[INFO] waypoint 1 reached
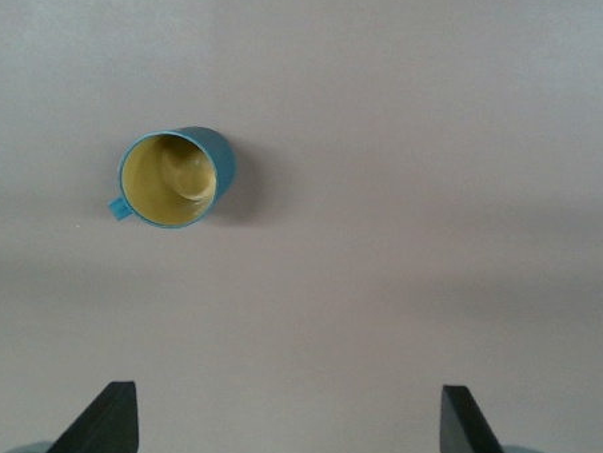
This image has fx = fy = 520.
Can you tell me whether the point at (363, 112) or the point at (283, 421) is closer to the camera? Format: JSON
{"answer": "point at (363, 112)"}
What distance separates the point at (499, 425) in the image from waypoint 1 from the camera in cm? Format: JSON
{"answer_cm": 56.9}
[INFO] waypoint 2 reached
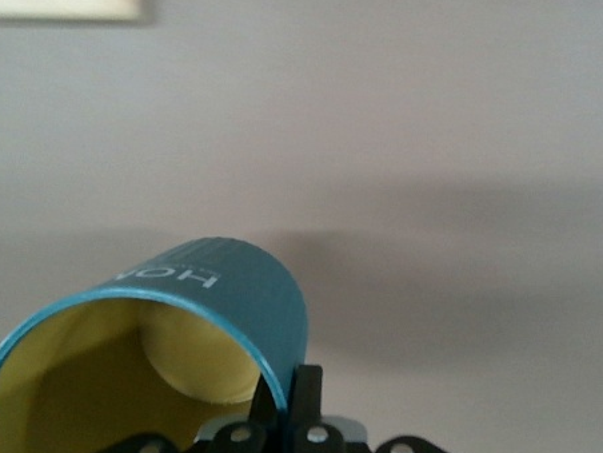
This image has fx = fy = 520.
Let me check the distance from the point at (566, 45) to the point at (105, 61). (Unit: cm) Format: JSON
{"answer_cm": 26.7}
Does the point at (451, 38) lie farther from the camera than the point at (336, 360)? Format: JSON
{"answer": false}
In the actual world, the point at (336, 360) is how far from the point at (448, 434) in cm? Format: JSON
{"answer_cm": 9.2}
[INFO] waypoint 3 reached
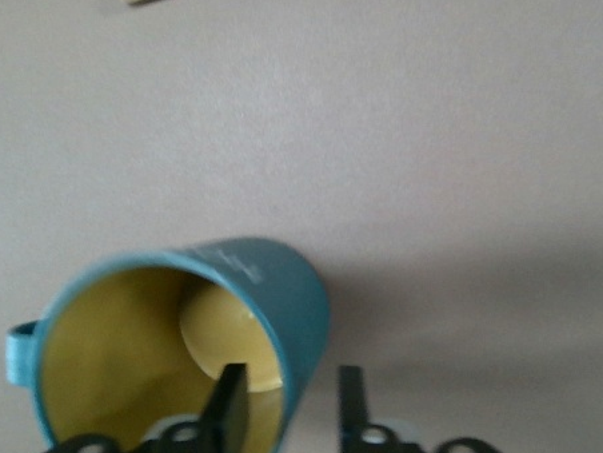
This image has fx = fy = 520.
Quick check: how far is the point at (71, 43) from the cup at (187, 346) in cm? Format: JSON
{"answer_cm": 16.5}
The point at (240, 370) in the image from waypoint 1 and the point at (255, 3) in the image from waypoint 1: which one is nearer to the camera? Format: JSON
{"answer": "point at (255, 3) in the image from waypoint 1"}
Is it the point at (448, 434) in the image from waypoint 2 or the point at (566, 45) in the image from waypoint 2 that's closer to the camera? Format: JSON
{"answer": "point at (566, 45) in the image from waypoint 2"}
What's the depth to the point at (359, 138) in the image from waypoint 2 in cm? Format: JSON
{"answer_cm": 30.2}
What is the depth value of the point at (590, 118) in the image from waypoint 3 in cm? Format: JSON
{"answer_cm": 21.9}
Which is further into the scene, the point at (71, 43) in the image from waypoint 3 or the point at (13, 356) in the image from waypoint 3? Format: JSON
{"answer": "point at (71, 43) in the image from waypoint 3"}
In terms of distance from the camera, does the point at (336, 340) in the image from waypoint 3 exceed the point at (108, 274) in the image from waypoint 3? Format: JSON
{"answer": true}
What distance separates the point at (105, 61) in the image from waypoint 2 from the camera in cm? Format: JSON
{"answer_cm": 29.9}
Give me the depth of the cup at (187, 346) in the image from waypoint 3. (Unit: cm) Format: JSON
{"answer_cm": 25.1}
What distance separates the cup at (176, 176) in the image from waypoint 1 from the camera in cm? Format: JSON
{"answer_cm": 51.9}
